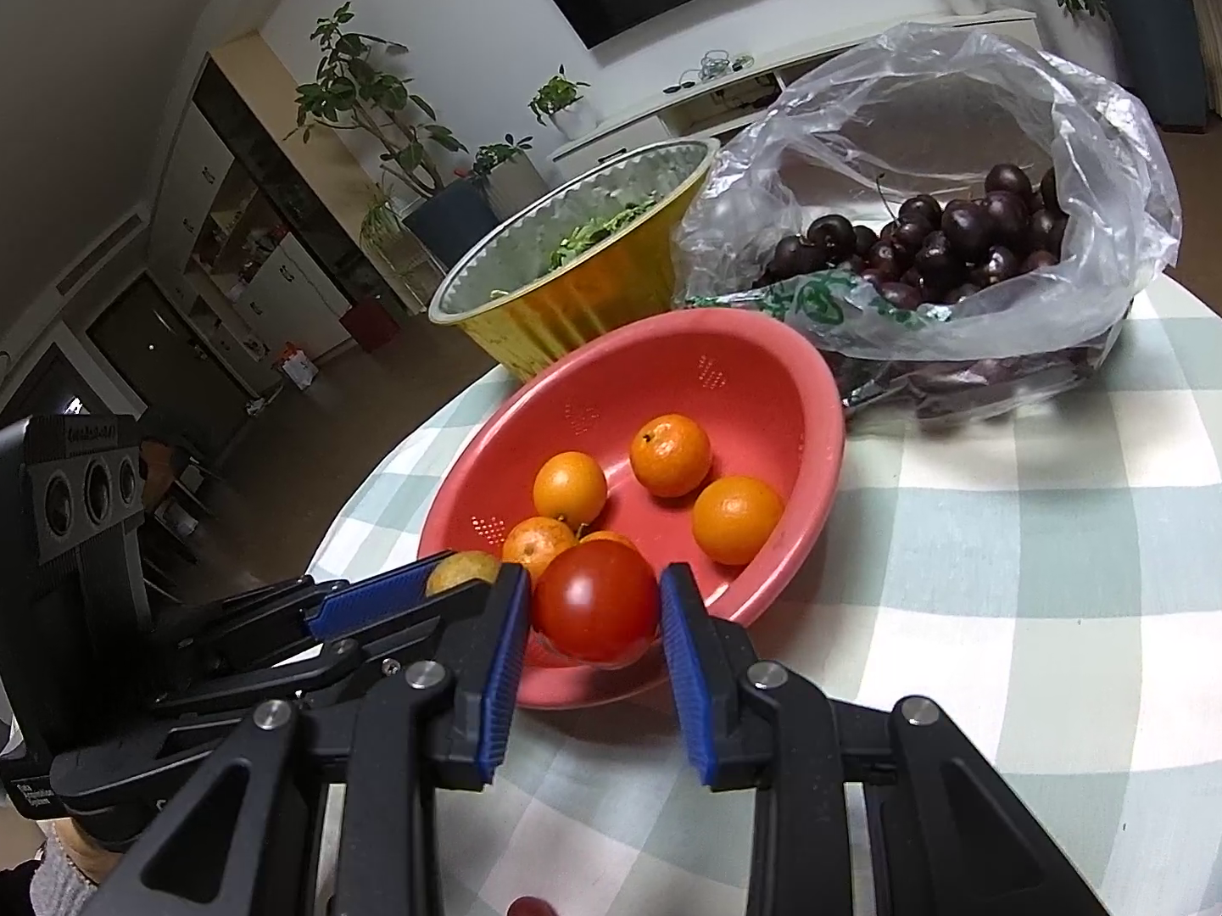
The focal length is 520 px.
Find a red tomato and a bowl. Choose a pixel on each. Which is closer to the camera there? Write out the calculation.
Red tomato: pixel (598, 606), depth: about 10.9 cm
Bowl: pixel (739, 372), depth: about 23.4 cm
Comparison: 10.9 < 23.4
Closer to the camera: red tomato
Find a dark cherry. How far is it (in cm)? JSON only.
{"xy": [965, 223], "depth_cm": 18.3}
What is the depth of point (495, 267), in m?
0.448
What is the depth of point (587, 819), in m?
0.160
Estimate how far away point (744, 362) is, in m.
0.226
